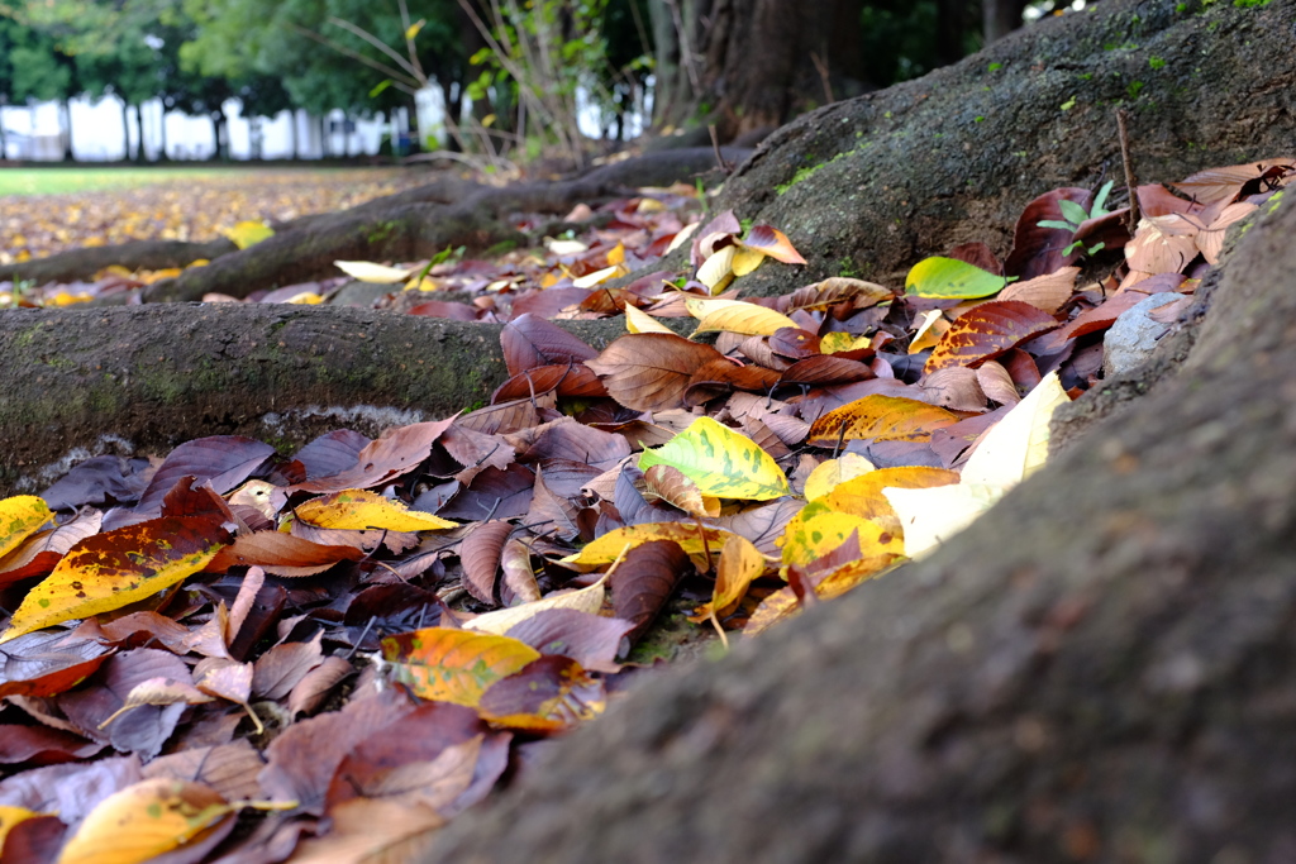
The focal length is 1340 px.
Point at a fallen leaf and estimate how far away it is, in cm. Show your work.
Location: (367, 514)
Opposite edges: (298, 506), (457, 525)
Size in pixels = √((457 − 298)² + (525 − 506)²) = 160 px
Actual size ≈ 8.6 cm
Distance from the camera = focal length × actual size ÷ size in pixels = 1340 × 8.6 ÷ 160 = 72.0 cm
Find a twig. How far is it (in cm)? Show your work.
Location: (1128, 172)
Opposite edges: (1120, 108), (1133, 234)
Size in pixels = √((1133 − 1120)² + (234 − 108)²) = 127 px
Actual size ≈ 7.8 cm
Distance from the camera = focal length × actual size ÷ size in pixels = 1340 × 7.8 ÷ 127 = 82.3 cm
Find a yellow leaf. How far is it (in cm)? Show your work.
Location: (981, 472)
Opposite edges: (905, 543), (1066, 394)
Size in pixels = √((1066 − 905)² + (543 − 394)²) = 219 px
Actual size ≈ 9.2 cm
Distance from the camera = focal length × actual size ÷ size in pixels = 1340 × 9.2 ÷ 219 = 56.3 cm
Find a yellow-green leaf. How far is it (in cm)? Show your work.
Location: (453, 662)
Opposite edges: (382, 655), (538, 658)
Size in pixels = √((538 − 382)² + (658 − 655)²) = 156 px
Actual size ≈ 6.3 cm
Distance from the camera = focal length × actual size ÷ size in pixels = 1340 × 6.3 ÷ 156 = 54.1 cm
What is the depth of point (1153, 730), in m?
0.345
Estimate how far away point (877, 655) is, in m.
0.363
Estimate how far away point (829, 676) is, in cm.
36.4
